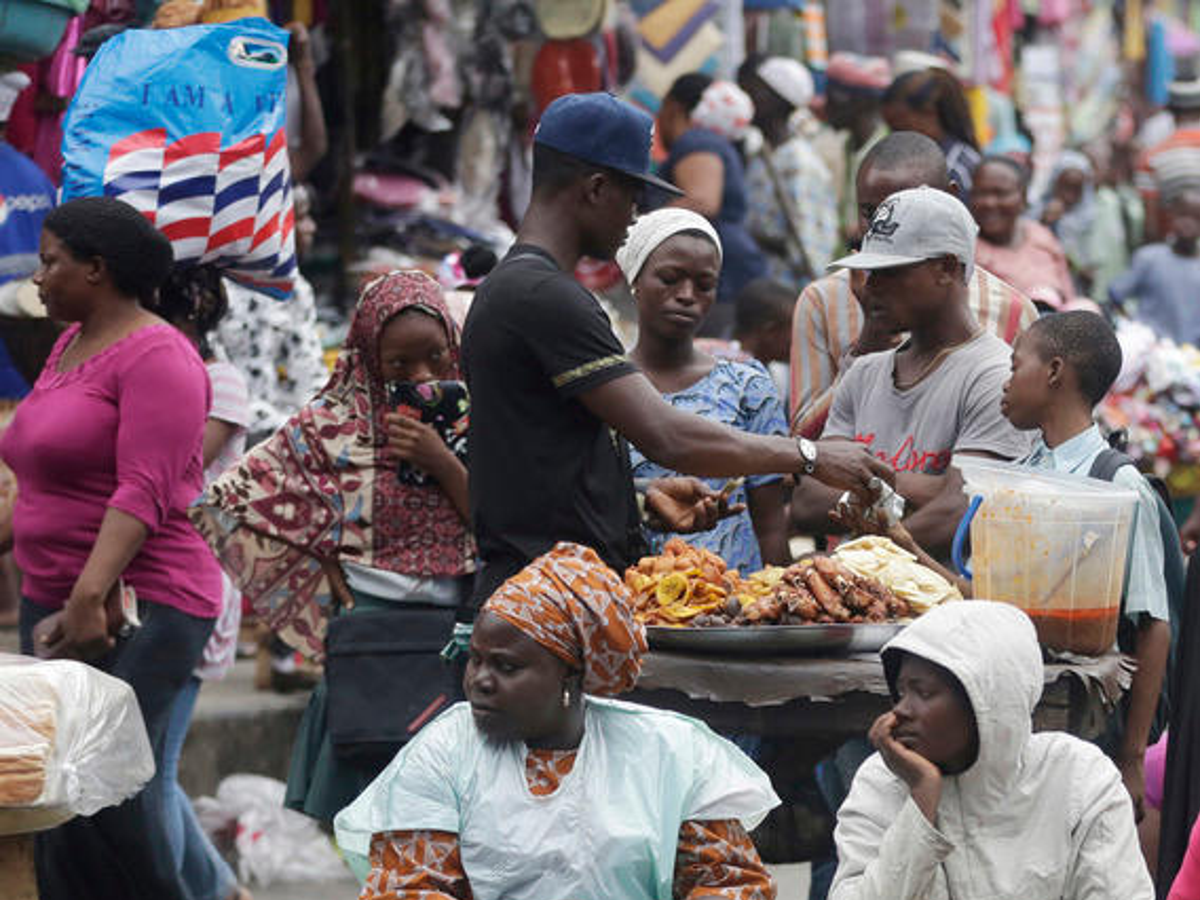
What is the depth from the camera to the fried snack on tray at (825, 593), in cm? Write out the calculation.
Edges: (736, 604), (910, 605)
True size across the line of sight ≈ 35.5 cm
Size in pixels = √((910 − 736)² + (605 − 604)²) = 174 px
Focal length ≈ 5790 px
Distance = focal length × true size / size in pixels = 5790 × 35.5 / 174 = 1181.3 cm
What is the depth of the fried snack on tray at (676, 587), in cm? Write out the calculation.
Edges: (638, 612), (722, 559)
True size across the line of sight ≈ 20.6 cm
Size in pixels = √((722 − 638)² + (612 − 559)²) = 99 px
Distance = focal length × true size / size in pixels = 5790 × 20.6 / 99 = 1204.8 cm
